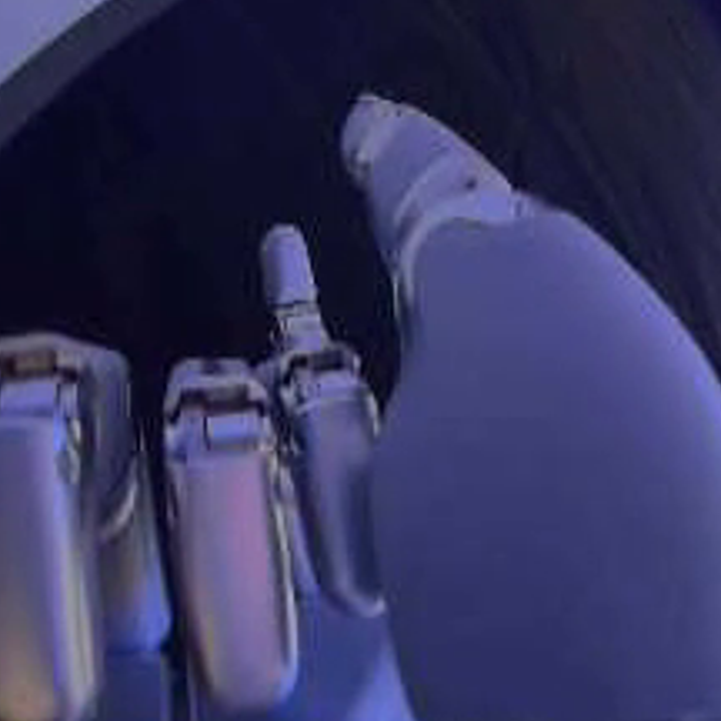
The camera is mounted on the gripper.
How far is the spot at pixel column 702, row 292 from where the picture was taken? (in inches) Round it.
45 inches

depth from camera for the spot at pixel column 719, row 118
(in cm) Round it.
142 centimeters

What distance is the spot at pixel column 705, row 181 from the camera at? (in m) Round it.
1.26 meters

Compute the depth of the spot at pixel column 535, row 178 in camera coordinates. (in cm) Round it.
87 centimeters

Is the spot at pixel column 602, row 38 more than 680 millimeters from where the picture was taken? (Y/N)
Y

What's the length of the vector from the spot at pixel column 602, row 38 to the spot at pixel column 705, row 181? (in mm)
616 millimeters

